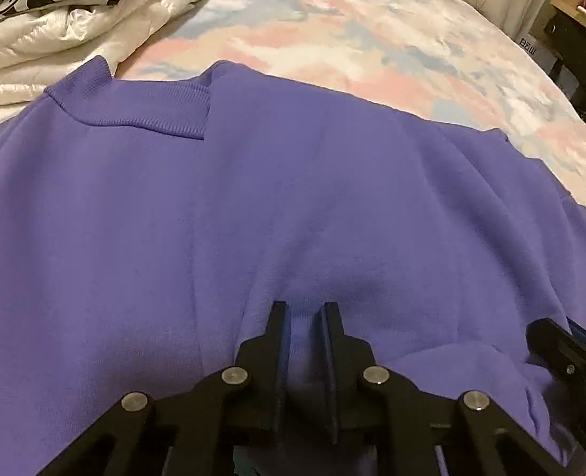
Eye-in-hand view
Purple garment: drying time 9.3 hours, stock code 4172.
farther from camera: the purple sweatshirt near [151, 234] or the bed near [365, 21]? Return JSON. Answer: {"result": "bed"}
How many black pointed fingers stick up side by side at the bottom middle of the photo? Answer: Two
Depth to the spot at [476, 193], please. [centimeters] Return JSON. Answer: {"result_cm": 16.2}
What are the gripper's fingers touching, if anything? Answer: They appear to touch the purple fabric
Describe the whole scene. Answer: A large piece of purple fabric with visible seams is spread over a surface with a soft pastel pattern. Black gripper parts with brass-coloured screws come in from the bottom and the right edge. Part of a puffy cream-coloured item shows in the top left corner.
In this picture, how far from the camera is the spot at [316, 231]? [centimeters] Return JSON. Answer: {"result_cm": 13.6}
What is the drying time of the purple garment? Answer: The purple garment's drying time is 9.3 hours.
